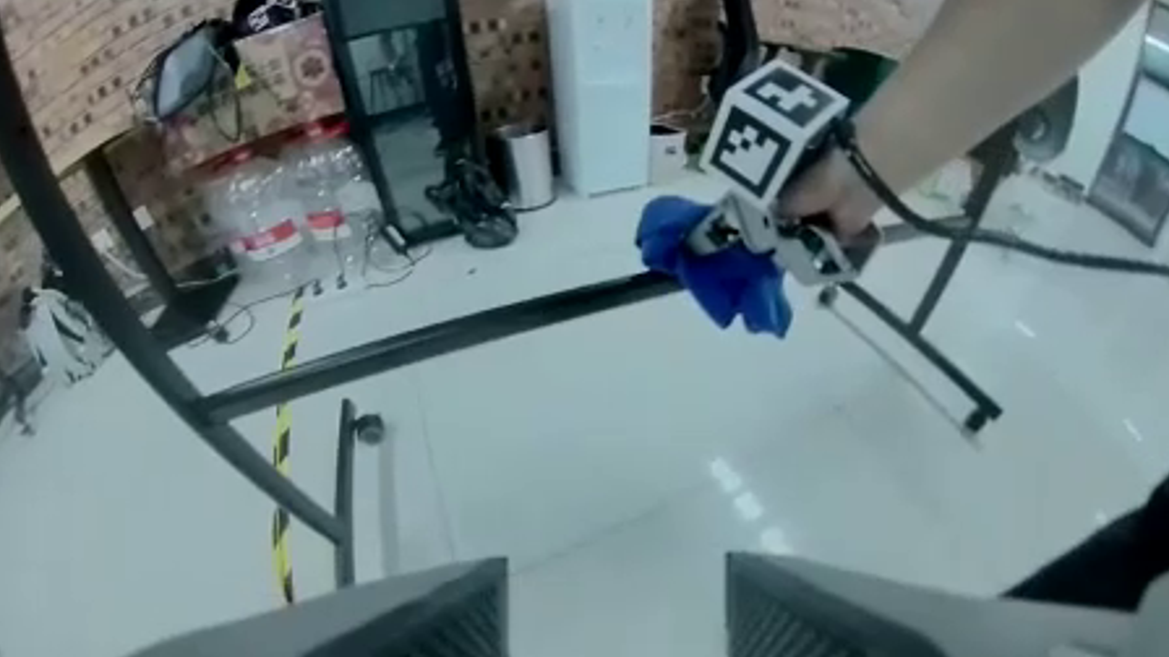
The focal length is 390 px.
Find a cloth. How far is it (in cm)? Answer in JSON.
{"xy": [721, 262], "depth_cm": 36.7}
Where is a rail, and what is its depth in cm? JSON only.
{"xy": [434, 340], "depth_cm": 34.7}
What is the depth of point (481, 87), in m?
1.32
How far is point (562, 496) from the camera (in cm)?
65.0
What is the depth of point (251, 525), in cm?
57.1
